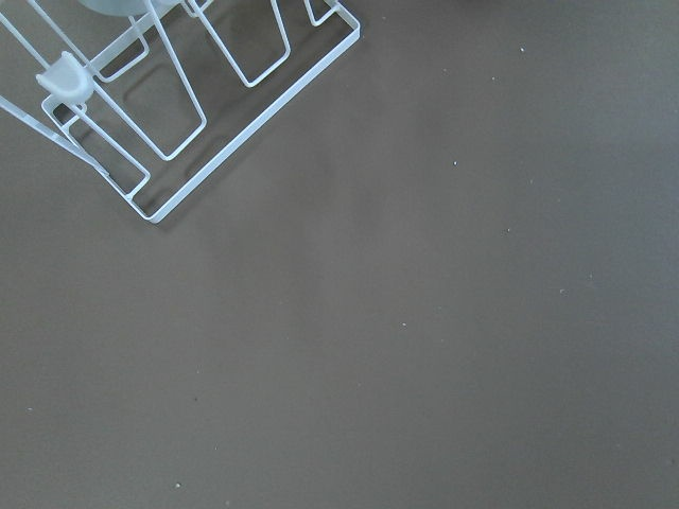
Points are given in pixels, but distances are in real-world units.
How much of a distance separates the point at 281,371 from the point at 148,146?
0.670 feet

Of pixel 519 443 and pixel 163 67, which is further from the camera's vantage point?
pixel 163 67

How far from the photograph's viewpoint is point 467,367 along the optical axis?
364 millimetres

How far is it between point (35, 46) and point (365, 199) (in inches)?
11.73

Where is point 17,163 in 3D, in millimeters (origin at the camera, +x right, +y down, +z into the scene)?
(-255, -74, 388)

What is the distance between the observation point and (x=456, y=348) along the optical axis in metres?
0.366

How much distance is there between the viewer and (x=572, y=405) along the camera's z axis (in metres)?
0.360

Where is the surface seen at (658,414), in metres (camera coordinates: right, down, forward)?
(0.232, 0.115, 0.359)

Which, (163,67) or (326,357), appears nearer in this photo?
(326,357)

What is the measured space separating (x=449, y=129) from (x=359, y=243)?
0.378 ft

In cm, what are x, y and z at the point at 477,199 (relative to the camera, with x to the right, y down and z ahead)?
(10.6, -4.4, 38.1)

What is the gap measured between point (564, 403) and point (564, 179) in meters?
0.169

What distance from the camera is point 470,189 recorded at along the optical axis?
382 mm

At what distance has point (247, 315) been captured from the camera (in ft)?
1.217

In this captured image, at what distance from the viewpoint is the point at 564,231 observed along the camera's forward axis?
37.7 cm

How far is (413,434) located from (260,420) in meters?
0.112

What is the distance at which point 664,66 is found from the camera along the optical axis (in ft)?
1.294

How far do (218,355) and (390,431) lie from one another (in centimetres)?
13.9

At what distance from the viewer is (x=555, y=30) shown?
399 mm

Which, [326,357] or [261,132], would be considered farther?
[261,132]

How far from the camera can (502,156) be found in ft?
1.265
